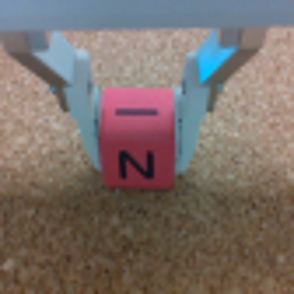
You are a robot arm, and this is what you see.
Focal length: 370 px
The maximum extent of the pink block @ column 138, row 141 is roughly five centimetres.
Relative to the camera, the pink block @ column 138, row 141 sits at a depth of sixteen centimetres.
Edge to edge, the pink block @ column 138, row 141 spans three centimetres.
